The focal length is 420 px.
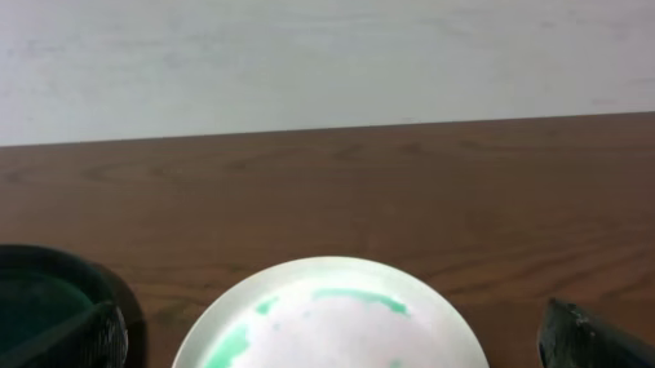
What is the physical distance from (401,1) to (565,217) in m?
0.33

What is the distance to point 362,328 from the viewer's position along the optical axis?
0.948 ft

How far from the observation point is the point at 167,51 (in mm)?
569

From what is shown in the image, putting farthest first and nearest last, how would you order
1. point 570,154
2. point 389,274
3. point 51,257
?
point 570,154, point 51,257, point 389,274

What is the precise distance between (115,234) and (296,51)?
32.3cm

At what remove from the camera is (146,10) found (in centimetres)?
54.4

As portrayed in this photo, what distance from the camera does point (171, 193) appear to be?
0.49 meters

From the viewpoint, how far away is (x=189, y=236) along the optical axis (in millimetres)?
413

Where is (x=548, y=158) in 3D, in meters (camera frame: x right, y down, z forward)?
(0.266, -0.031, 0.505)

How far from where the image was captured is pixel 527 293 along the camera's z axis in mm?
323

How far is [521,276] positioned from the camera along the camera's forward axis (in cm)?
33.9

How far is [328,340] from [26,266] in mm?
289

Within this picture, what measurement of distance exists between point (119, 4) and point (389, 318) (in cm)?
51.8

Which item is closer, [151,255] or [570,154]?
[151,255]

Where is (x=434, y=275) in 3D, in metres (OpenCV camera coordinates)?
(0.089, 0.076, 0.348)

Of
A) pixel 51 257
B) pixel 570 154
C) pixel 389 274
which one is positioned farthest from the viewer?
pixel 570 154

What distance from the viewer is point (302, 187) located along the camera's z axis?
0.48 metres

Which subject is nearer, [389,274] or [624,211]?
[389,274]

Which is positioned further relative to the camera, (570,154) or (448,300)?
(570,154)

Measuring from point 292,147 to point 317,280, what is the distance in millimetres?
290

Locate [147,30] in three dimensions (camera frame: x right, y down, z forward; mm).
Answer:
(-240, -206, 556)

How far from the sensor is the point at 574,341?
0.286 feet

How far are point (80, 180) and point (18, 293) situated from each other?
210 millimetres
